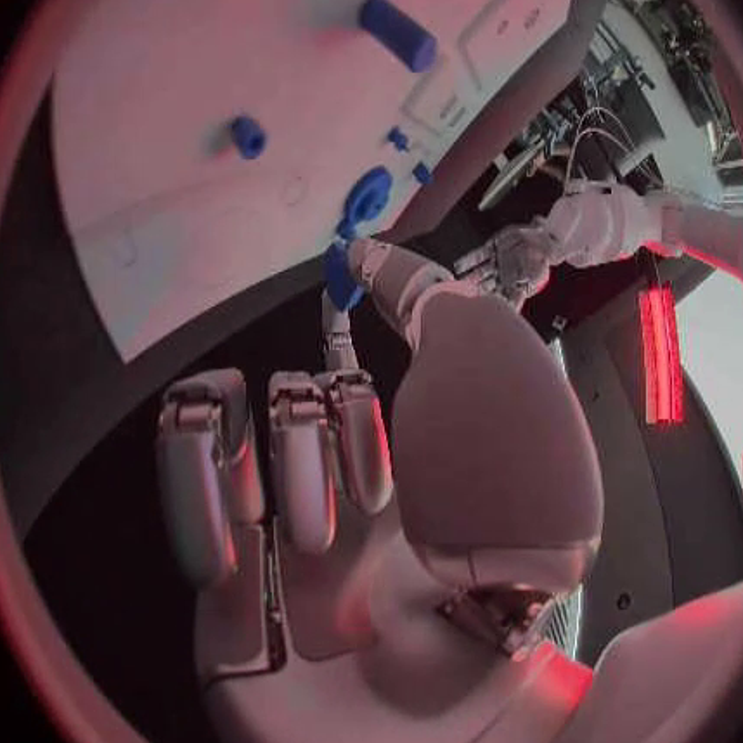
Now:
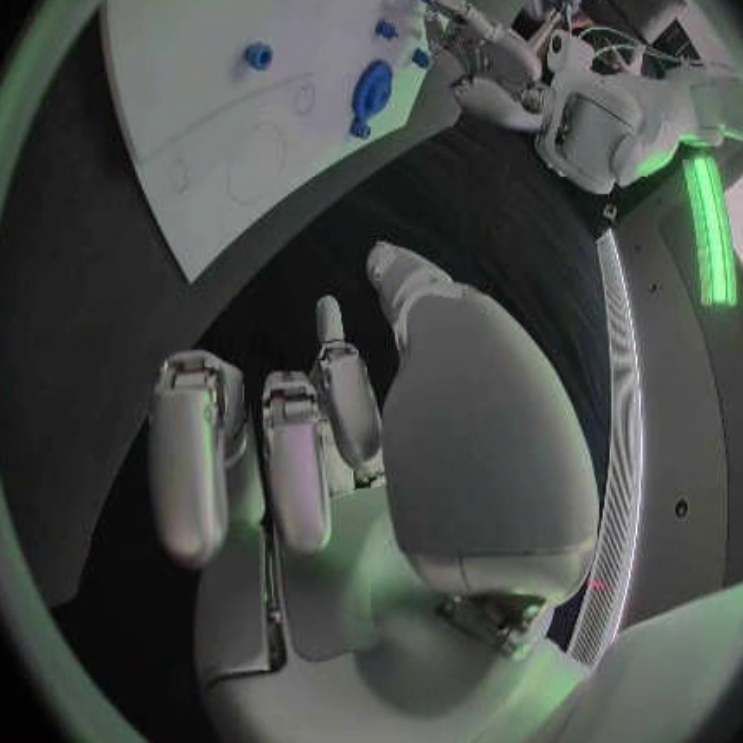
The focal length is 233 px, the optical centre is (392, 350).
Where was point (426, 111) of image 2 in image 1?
[412, 218]
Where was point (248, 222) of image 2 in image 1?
[205, 307]
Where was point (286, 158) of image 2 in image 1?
[262, 247]
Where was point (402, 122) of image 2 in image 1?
[388, 226]
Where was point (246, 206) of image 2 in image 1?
[206, 291]
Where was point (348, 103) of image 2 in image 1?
[342, 201]
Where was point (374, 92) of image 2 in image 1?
[370, 199]
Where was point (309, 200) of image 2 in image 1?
[278, 288]
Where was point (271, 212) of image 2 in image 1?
[233, 296]
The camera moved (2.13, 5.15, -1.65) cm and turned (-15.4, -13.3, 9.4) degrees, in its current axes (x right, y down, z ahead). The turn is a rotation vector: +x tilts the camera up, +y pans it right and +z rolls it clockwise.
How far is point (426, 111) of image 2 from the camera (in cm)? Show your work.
In image 1: (412, 218)
Lens distortion: too large to triangulate
Depth: about 38.9 cm
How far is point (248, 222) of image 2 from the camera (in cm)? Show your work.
In image 1: (205, 307)
Lens distortion: too large to triangulate
Depth: about 19.2 cm
